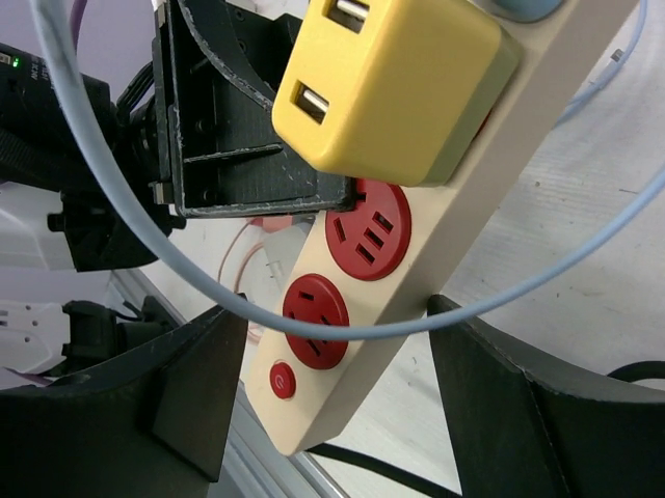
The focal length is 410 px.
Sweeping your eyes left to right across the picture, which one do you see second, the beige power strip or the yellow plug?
the beige power strip

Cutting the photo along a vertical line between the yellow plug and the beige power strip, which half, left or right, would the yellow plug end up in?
left

